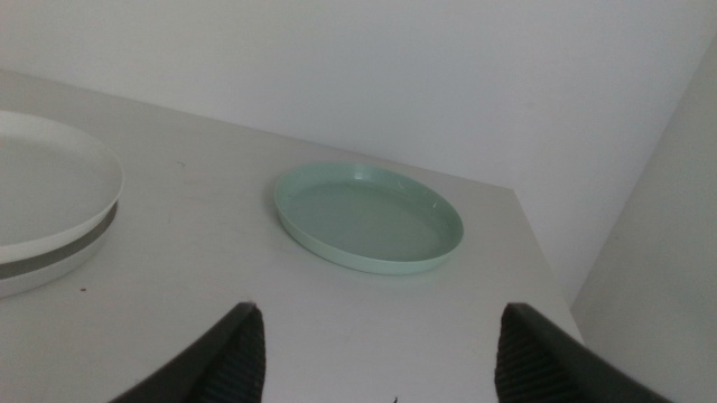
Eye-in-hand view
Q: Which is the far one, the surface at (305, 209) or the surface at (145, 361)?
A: Probably the surface at (305, 209).
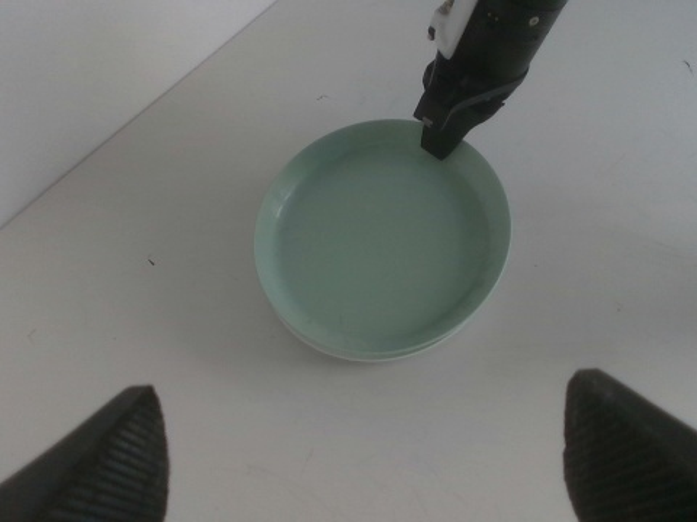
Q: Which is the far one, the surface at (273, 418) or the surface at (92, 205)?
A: Probably the surface at (92, 205).
